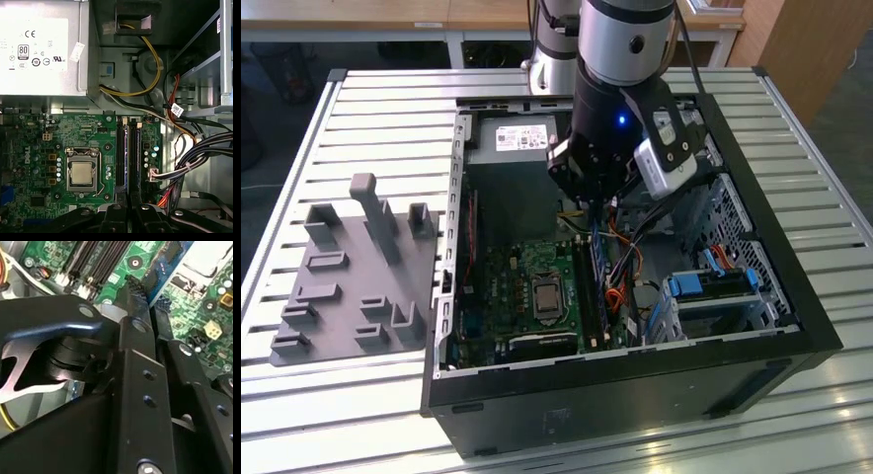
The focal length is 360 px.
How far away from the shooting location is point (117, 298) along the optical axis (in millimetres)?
155

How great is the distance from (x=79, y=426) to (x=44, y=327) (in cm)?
3.2

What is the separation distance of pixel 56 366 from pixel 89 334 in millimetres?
14

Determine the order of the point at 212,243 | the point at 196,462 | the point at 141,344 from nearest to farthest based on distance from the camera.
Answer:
1. the point at 196,462
2. the point at 141,344
3. the point at 212,243

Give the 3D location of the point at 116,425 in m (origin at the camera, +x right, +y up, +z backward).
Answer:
(0.000, -0.014, -0.075)

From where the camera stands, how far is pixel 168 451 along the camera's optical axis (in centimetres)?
7.2

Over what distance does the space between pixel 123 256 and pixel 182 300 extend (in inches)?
2.55

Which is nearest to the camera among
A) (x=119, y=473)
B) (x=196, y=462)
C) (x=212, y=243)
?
(x=119, y=473)

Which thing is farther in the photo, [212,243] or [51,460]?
[212,243]

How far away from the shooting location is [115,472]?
2.51 inches

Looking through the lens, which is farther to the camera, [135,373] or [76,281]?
[76,281]

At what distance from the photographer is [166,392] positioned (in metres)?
0.091

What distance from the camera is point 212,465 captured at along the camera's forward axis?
80 mm

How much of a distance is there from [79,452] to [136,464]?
0.041 feet

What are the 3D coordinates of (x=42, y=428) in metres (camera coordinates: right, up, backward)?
(-0.015, -0.014, -0.072)

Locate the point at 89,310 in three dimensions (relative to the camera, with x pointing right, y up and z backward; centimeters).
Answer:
(-0.9, 1.6, -11.7)

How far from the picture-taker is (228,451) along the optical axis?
0.079m

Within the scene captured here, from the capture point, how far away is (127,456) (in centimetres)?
6.6

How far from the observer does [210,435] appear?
8.5 cm

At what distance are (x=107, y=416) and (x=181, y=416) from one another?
0.089 ft

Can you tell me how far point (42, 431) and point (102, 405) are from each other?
0.019 meters

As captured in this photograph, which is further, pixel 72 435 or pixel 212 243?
pixel 212 243

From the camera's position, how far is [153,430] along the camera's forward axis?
76mm
